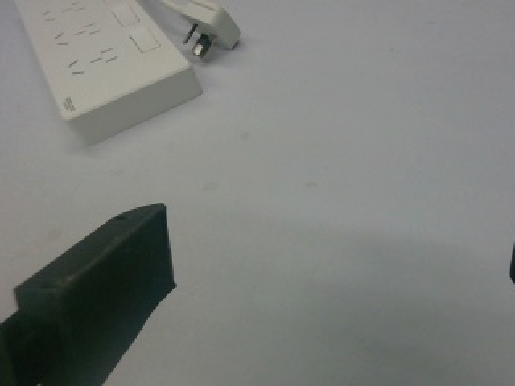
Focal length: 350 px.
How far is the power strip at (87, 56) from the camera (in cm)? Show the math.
Real size: about 8.4 cm
Edges: (45, 76), (156, 26)
Size in pixels = sqrt((156 - 45)^2 + (76 - 26)^2) = 122 px
Distance = focal length * real size / size in pixels = 350 * 8.4 / 122 = 24.1 cm
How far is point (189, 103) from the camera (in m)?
0.247
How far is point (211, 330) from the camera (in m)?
0.157
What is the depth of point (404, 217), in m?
0.185
